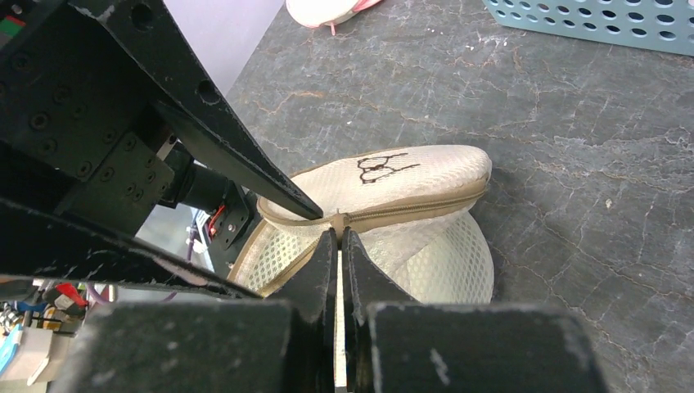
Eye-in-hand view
What is the distance between the camera and the surface at (380, 223)?
approximately 16.8 cm
I want to know how far the surface at (380, 223) is from the surface at (96, 212).
approximately 11.9 cm
Tell me the distance from the camera to the surface at (631, 155).
approximately 22.0 cm
How much distance separates the camera from the surface at (279, 121)?
approximately 52.4 cm
Can you tell how far the surface at (596, 304) is from the camera?
approximately 20.8 cm
Is the surface at (96, 212) in front of the surface at (620, 305), as seen from the camera? True or false?
true
What distance is the surface at (631, 285) from the camera at?
approximately 20.0 cm
